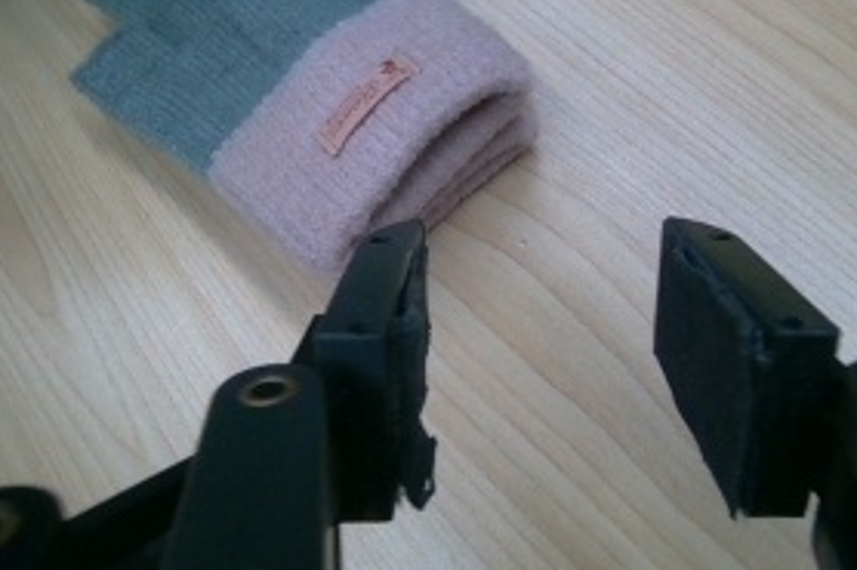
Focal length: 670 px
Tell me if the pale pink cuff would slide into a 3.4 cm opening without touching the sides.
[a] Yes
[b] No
[b] No
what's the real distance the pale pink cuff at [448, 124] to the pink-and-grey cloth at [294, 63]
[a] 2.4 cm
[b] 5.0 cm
[b] 5.0 cm
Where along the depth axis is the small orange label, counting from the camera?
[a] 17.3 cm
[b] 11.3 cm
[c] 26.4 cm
[a] 17.3 cm
